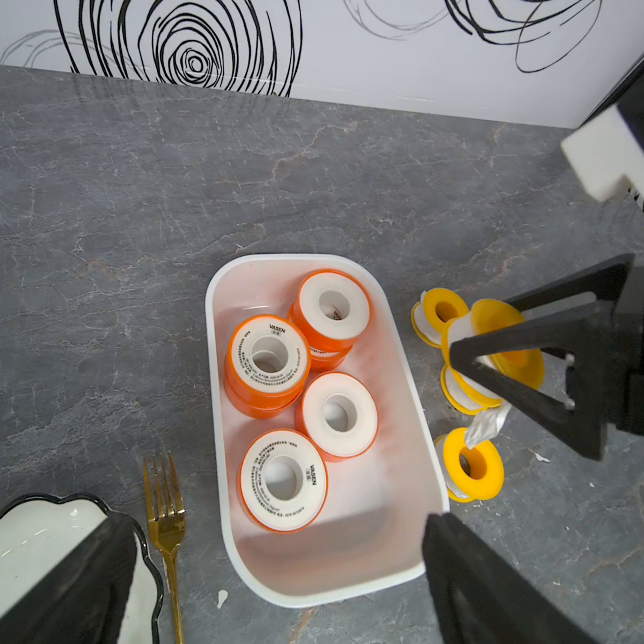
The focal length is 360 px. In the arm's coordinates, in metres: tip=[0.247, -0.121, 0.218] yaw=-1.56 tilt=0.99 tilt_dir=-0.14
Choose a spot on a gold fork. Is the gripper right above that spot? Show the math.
Gold fork: pixel (165, 506)
Where the gripper would land: (225, 533)
Error right in the picture ≈ -0.042 m
Error up in the picture ≈ 0.017 m
Picture right, in the arm's axes = (cos(yaw), sin(yaw)) = (cos(-1.56), sin(-1.56)) = (0.011, -1.000)
Picture up, in the arm's axes = (-sin(yaw), cos(yaw)) = (1.000, 0.011)
Move = error right * picture right + error up * picture up = -0.042 * (0.011, -1.000) + 0.017 * (1.000, 0.011) = (0.017, 0.042) m
New position = tip + move = (0.247, -0.121) + (0.017, 0.042) = (0.264, -0.079) m
Length of the move = sqrt(0.017^2 + 0.042^2) = 0.045 m
Lined up (within 0.02 m)? 0.045 >= 0.02, so no
